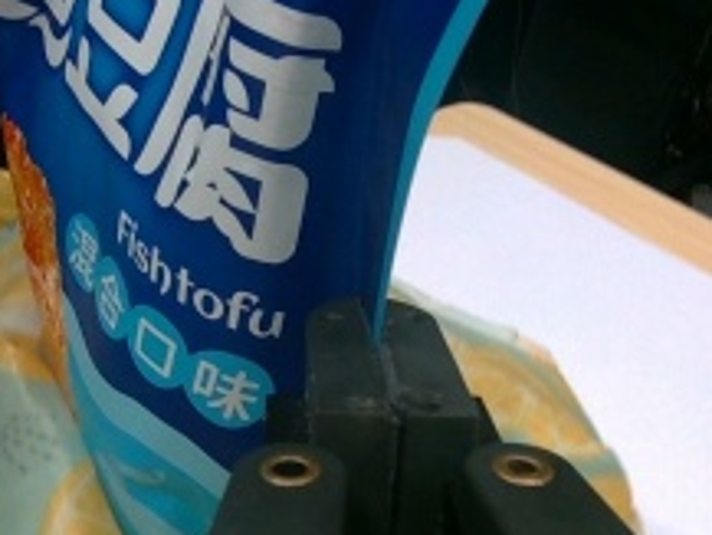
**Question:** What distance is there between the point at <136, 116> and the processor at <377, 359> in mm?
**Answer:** Processor not visible

**Question:** Point to the blue bag, then give the depth in mm.
**Answer:** <214, 132>, 106 millimeters

